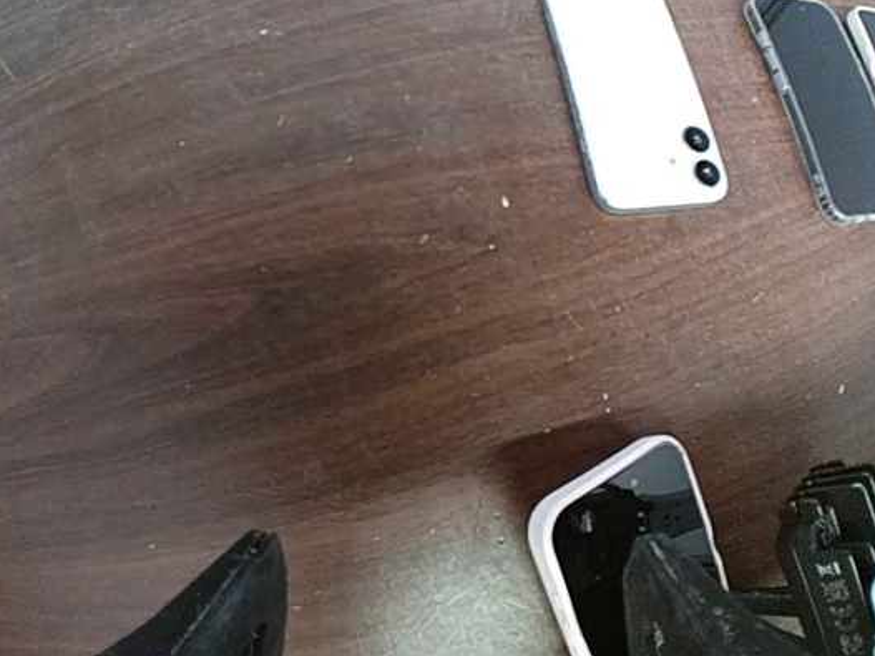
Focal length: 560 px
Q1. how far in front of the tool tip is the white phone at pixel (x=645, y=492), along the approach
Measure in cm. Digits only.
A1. 7.4

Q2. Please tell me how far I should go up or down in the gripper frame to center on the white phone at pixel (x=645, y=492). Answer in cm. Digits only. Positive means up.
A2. -6.1

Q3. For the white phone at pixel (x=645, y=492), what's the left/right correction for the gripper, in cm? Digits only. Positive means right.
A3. +6.9

